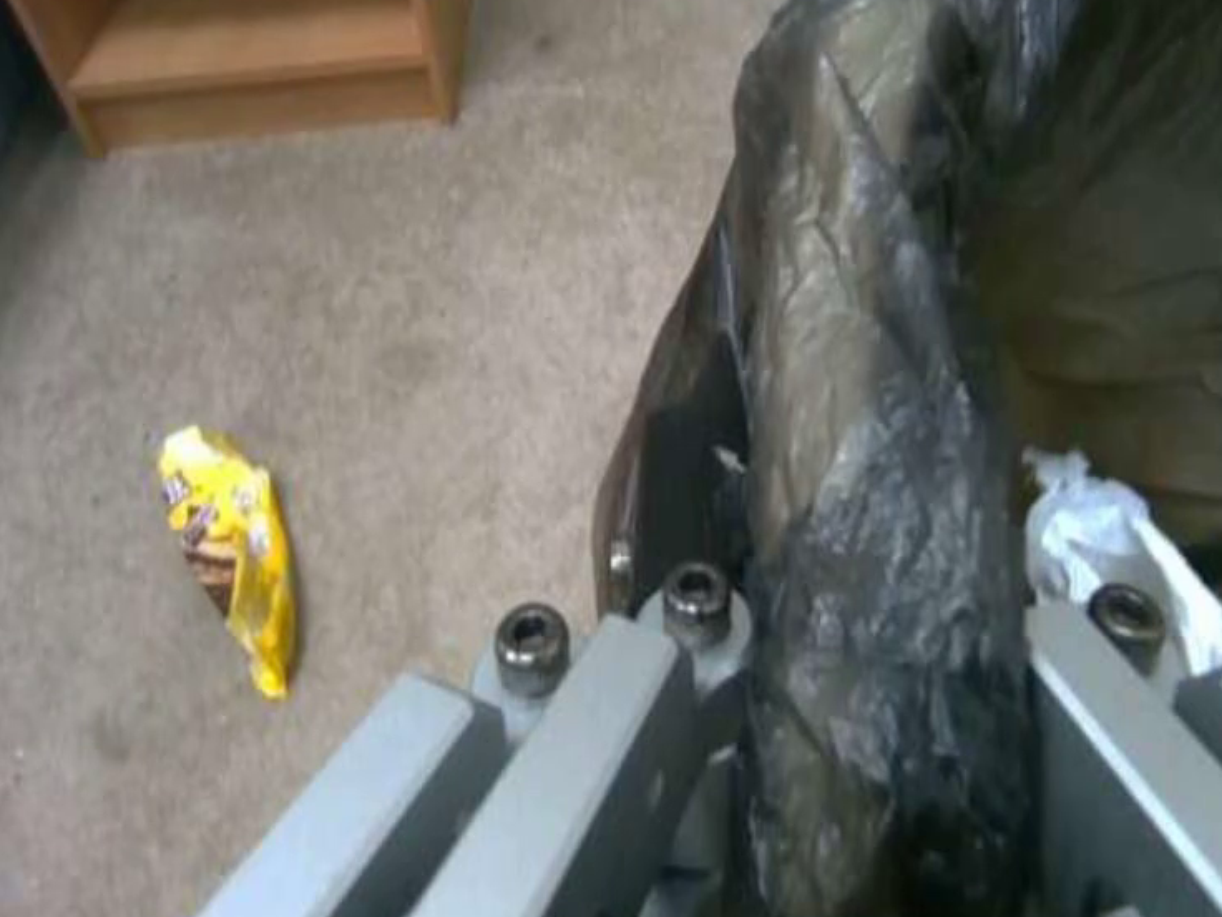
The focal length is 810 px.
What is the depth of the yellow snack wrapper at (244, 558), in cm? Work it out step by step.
True size ~ 7.2 cm
Edges: (194, 574), (288, 545)
Size in the image = sqrt((288 - 194)**2 + (574 - 545)**2) = 98 px
Depth = focal length * true size / size in the image = 810 * 7.2 / 98 = 59.5 cm
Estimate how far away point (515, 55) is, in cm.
94.5
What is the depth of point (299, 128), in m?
0.887
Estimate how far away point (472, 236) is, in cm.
79.1
